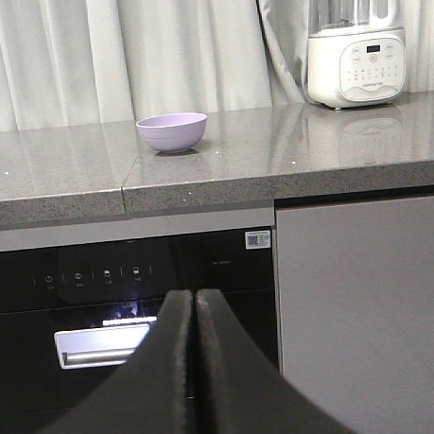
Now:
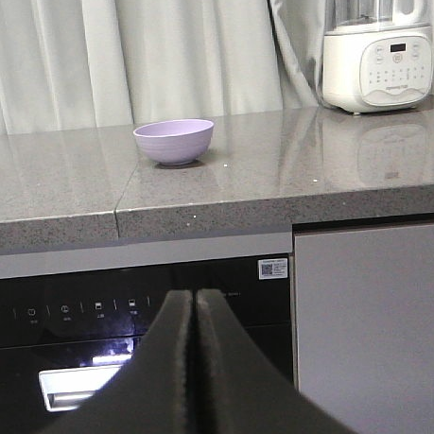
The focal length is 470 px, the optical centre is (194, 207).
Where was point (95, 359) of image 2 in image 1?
[104, 322]
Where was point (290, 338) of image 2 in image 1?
[274, 302]
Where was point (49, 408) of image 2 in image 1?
[63, 366]
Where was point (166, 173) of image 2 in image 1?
[165, 159]
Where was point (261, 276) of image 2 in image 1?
[248, 246]
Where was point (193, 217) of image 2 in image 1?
[188, 193]
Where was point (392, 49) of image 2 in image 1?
[368, 50]
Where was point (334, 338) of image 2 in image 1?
[312, 300]
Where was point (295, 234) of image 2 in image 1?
[277, 209]
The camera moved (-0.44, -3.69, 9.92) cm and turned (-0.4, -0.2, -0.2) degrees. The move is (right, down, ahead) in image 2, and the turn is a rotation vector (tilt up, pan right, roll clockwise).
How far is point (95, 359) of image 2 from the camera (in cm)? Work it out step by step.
In image 1: (104, 322)
Lens distortion: small
Without the rotation = (104, 322) rotated by (0.4, 0.2, 0.2) degrees = (105, 318)
Parallax in y = 318 - 359 = -41 px
Pixels from centre = 318 - 207 = 111 px
Depth = (focal length · move down - pixels from centre · move ahead) / parallax = (470 · (-3.69) - 111 · 9.92) / (-41) = (-1734.3 - 1101.12) / (-41) = -2835.42 / (-41) = 69.2 cm
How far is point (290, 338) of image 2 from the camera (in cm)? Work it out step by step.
In image 1: (274, 302)
Lens distortion: small
Without the rotation = (274, 302) rotated by (0.4, 0.2, 0.2) degrees = (275, 299)
Parallax in y = 299 - 338 = -39 px
Pixels from centre = 299 - 207 = 92 px
Depth = (focal length · move down - pixels from centre · move ahead) / parallax = (470 · (-3.69) - 92 · 9.92) / (-39) = (-1734.3 - 912.64) / (-39) = -2646.94 / (-39) = 67.9 cm
